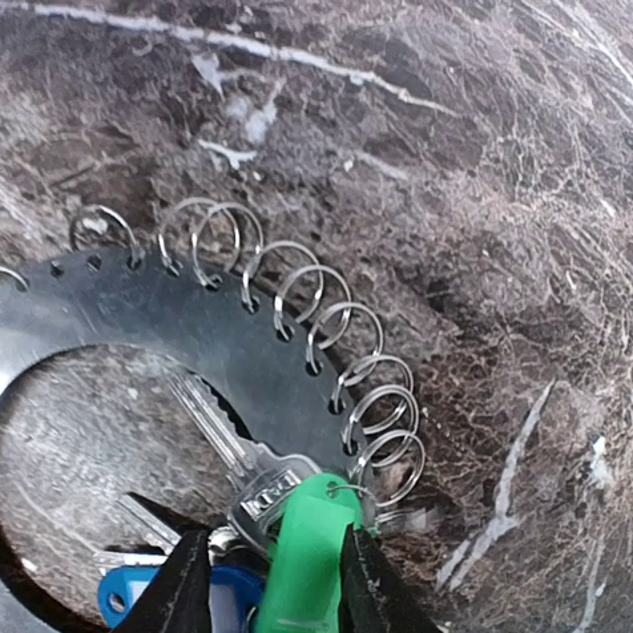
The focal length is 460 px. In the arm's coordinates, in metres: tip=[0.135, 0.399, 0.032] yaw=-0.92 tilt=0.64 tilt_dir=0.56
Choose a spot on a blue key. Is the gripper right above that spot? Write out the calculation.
Blue key: at (237, 588)
Where the gripper would land: (274, 552)
Error right in the picture: about -0.008 m
Error up in the picture: about -0.011 m
Picture right, in the arm's axes = (cos(yaw), sin(yaw)) = (cos(-0.92), sin(-0.92)) = (0.606, -0.796)
Picture up, in the arm's axes = (-sin(yaw), cos(yaw)) = (0.796, 0.606)
Move = error right * picture right + error up * picture up = -0.008 * (0.606, -0.796) + (-0.011) * (0.796, 0.606) = (-0.014, 0.000) m
New position = tip + move = (0.135, 0.399) + (-0.014, 0.000) = (0.121, 0.399) m
Distance to move = sqrt((-0.014)^2 + 0.000^2) = 0.014 m
Lined up (within 0.02 m)? 0.014 < 0.02, so yes
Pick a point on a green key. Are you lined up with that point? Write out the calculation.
Green key: at (299, 608)
Where the gripper would land: (274, 552)
Error right in the picture: about 0.005 m
Error up in the picture: about -0.011 m
Picture right, in the arm's axes = (cos(yaw), sin(yaw)) = (cos(-0.92), sin(-0.92)) = (0.606, -0.796)
Picture up, in the arm's axes = (-sin(yaw), cos(yaw)) = (0.796, 0.606)
Move = error right * picture right + error up * picture up = 0.005 * (0.606, -0.796) + (-0.011) * (0.796, 0.606) = (-0.006, -0.011) m
New position = tip + move = (0.135, 0.399) + (-0.006, -0.011) = (0.129, 0.388) m
Distance to move = sqrt((-0.006)^2 + (-0.011)^2) = 0.013 m
Lined up (within 0.02 m)? 0.013 < 0.02, so yes
